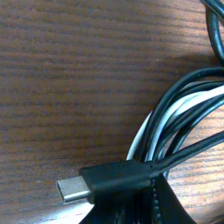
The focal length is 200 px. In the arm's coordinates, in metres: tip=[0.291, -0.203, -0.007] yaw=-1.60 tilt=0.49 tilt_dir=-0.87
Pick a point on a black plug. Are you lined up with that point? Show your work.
Black plug: at (96, 180)
Spot straight below the gripper: (132, 178)
Gap right in the picture ~ -0.022 m
Gap up in the picture ~ 0.015 m
Picture right, in the arm's axes = (cos(yaw), sin(yaw)) = (cos(-1.60), sin(-1.60)) = (-0.029, -1.000)
Picture up, in the arm's axes = (-sin(yaw), cos(yaw)) = (1.000, -0.029)
Move = gap right * picture right + gap up * picture up = -0.022 * (-0.029, -1.000) + 0.015 * (1.000, -0.029) = (0.016, 0.022) m
Target = tip + move = (0.291, -0.203) + (0.016, 0.022) = (0.307, -0.181) m
Length of the move = sqrt(0.016**2 + 0.022**2) = 0.027 m
Lined up (within 0.02 m)? 0.027 >= 0.02, so no
